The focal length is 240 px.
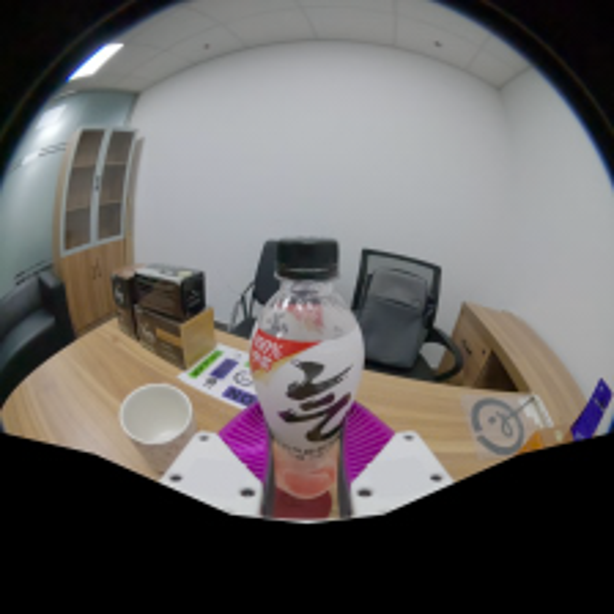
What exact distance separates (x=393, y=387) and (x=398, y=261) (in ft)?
2.73

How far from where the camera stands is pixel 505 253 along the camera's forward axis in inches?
45.41

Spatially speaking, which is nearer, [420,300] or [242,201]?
[420,300]

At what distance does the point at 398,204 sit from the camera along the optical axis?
4.190 ft

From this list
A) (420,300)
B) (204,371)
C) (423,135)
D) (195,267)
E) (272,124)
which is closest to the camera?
(204,371)

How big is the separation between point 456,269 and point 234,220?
153.1 centimetres

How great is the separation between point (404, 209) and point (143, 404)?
1490 millimetres

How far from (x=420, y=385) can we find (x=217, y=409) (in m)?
0.39

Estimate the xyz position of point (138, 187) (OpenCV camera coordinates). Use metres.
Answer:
(-1.646, -1.154, 1.663)

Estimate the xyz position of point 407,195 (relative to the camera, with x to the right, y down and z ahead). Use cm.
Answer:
(59.9, -66.3, 124.6)

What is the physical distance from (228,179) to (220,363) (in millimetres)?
1498

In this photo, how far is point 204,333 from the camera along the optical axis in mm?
421

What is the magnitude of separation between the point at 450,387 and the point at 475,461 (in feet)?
0.67

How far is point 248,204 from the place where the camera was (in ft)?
4.92

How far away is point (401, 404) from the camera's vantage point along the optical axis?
1.249ft

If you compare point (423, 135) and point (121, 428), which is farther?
point (423, 135)

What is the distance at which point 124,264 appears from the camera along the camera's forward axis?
1798 millimetres

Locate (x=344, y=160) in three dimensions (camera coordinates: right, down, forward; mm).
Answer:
(224, -893, 1263)

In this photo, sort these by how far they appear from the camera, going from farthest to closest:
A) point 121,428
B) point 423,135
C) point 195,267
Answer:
point 195,267
point 423,135
point 121,428

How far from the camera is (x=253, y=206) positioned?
149.8cm

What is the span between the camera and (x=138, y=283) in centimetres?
35.8

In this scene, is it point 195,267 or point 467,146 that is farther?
point 195,267

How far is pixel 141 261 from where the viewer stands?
6.270ft
